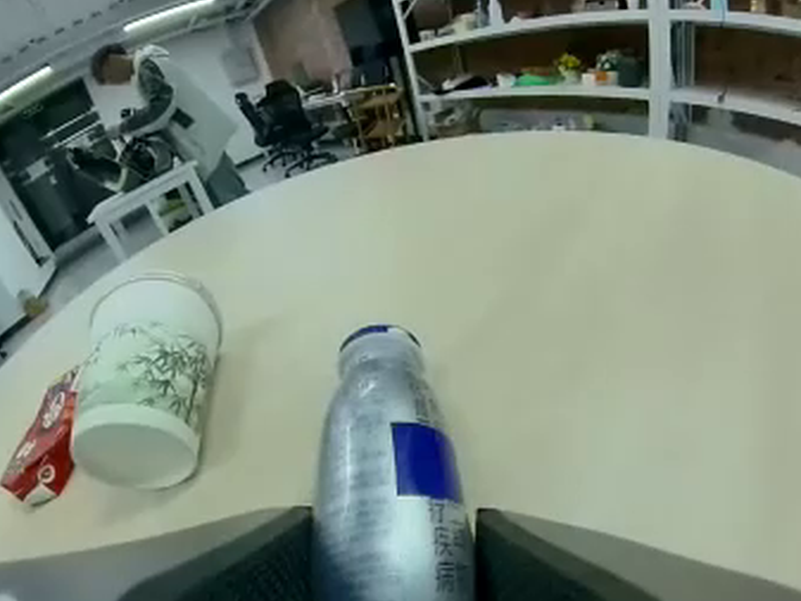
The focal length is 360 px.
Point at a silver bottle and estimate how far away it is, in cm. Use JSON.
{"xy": [393, 507], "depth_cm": 8.8}
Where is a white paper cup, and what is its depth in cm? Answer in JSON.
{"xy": [150, 378], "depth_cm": 13.9}
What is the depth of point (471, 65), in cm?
270.0
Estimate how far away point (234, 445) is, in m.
0.16
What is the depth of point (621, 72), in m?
1.59
